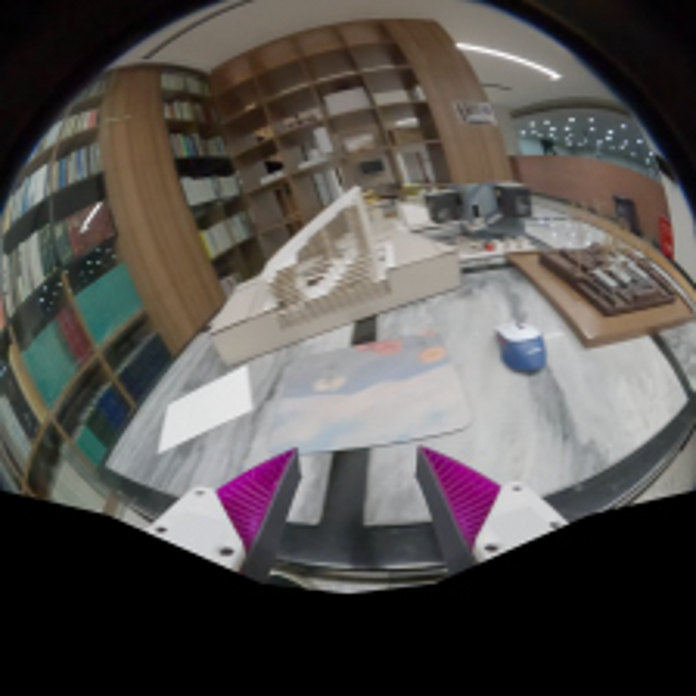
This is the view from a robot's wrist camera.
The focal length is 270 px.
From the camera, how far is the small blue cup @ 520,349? Depth: 12.0 in.
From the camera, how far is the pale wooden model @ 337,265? Depth: 21.6 in.
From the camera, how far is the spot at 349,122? Depth: 93.6 in.
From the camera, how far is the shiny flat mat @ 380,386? Depth: 14.6 in.
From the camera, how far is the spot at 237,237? Depth: 92.1 in.
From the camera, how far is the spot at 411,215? Depth: 48.4 in.
